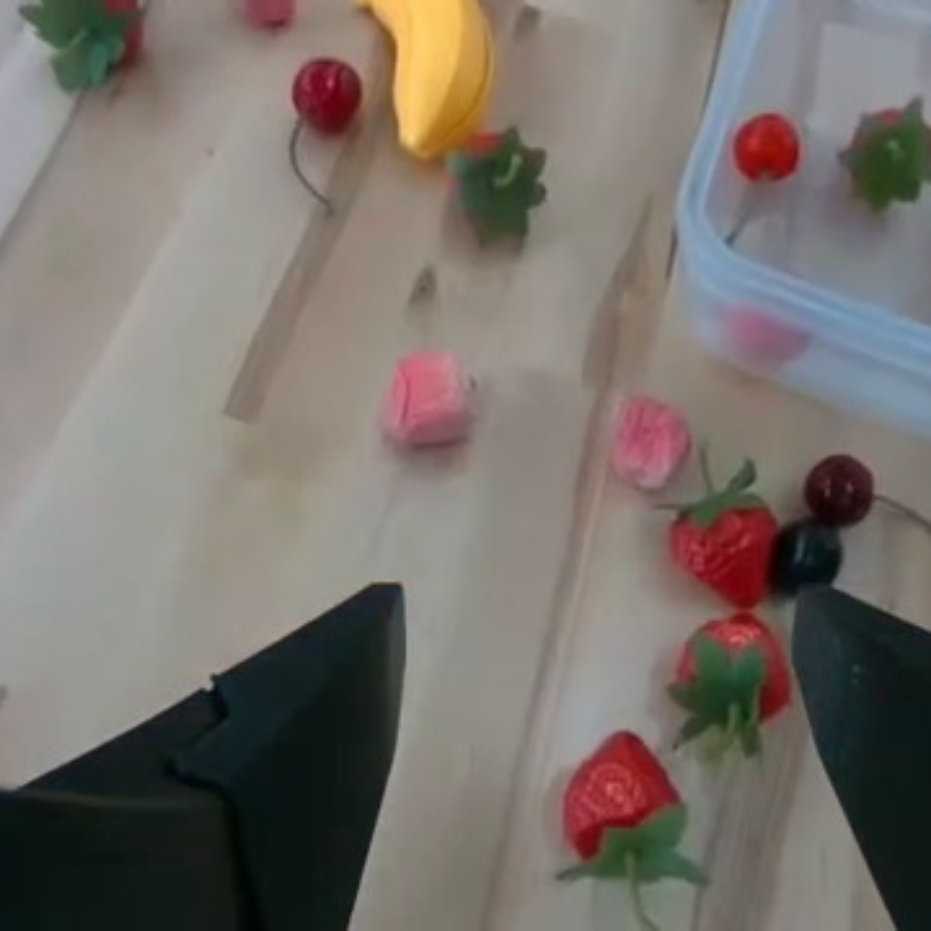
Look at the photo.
- Guess how far the banana at (459, 63) is from the lens. Roughly is fine. Reply in plain English.
- Roughly 302 mm from the viewpoint.
- How far is the pink berry at (655, 438) beyond where the jaws currently end, along the gripper axis? Roughly is fine. Reply in plain English.
- 156 mm from the fingertips.
- The cherry at (805, 567) is on the left or the right of the end effector? Reply in plain English.
- Right!
- Tell me if the pink berry at (655, 438) is further right than the fingers.
- yes
- How far does the arm still need to advance before the fingertips are even with the cherry at (805, 567)? Roughly is fine. Reply in plain English.
- It's 131 mm.
- What translation of the gripper, in its own frame, lands the fingertips on the strawberry at (619, 813)? Roughly is fine. Reply in plain English.
- Move the gripper 13 mm to the right, 98 mm down and 74 mm forward.
- pointing at the banana at (459, 63): required horizontal and vertical move
Roughly is fine. Reply in plain English.
- It needs 36 mm to the left and 93 mm up.
